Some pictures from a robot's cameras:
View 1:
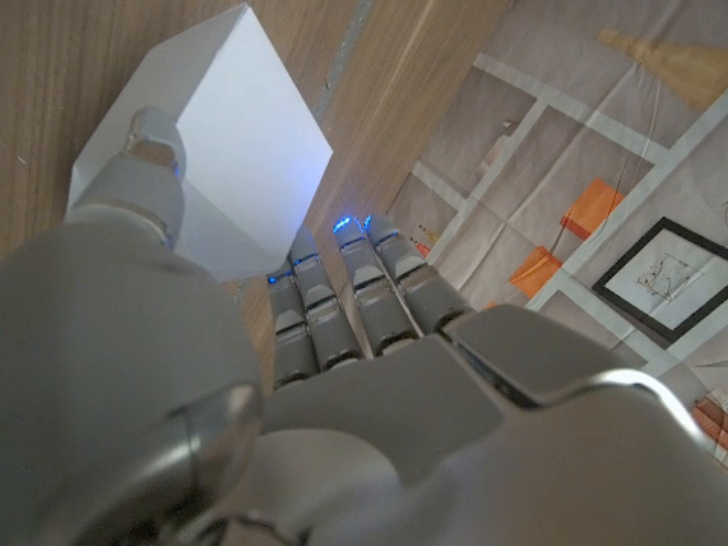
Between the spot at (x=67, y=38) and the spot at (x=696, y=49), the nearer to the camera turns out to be the spot at (x=67, y=38).
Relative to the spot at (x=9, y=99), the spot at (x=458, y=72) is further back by 0.339 metres.
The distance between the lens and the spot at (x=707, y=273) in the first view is 0.407 metres.
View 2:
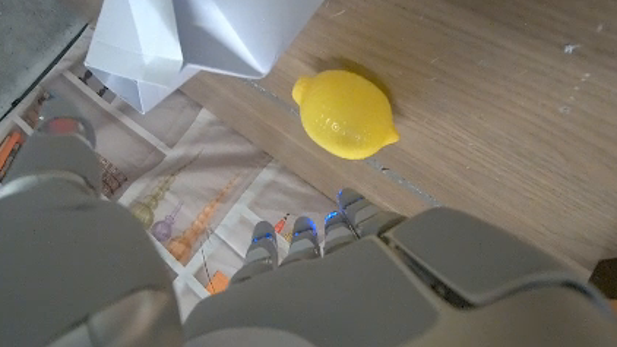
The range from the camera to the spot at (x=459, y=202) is 0.328 metres.
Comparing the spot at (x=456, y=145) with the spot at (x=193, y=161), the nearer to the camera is the spot at (x=456, y=145).
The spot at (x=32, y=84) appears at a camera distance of 0.825 metres.
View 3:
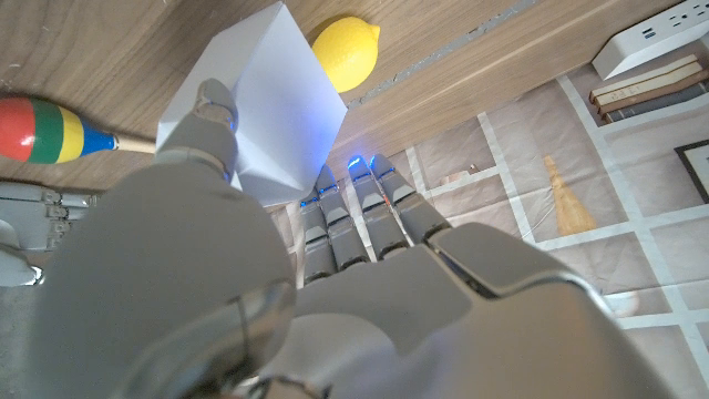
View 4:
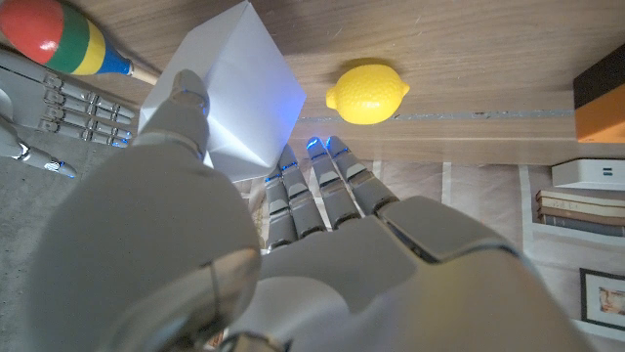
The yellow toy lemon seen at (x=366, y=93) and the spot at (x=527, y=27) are 0.132 metres apart.
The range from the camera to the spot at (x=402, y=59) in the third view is 0.336 metres.
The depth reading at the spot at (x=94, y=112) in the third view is 0.274 metres.
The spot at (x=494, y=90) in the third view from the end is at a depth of 0.198 metres.
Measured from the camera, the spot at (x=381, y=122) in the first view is 0.474 metres away.
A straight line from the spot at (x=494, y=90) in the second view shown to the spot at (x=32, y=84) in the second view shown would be 1.075 metres long.
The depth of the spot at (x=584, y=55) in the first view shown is 0.468 metres.
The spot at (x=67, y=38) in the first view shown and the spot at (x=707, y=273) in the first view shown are 0.613 metres apart.
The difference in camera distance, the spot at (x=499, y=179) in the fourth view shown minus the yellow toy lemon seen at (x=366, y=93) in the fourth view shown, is 0.289 metres.
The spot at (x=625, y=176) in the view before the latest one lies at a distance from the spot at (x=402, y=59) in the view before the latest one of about 0.451 metres.
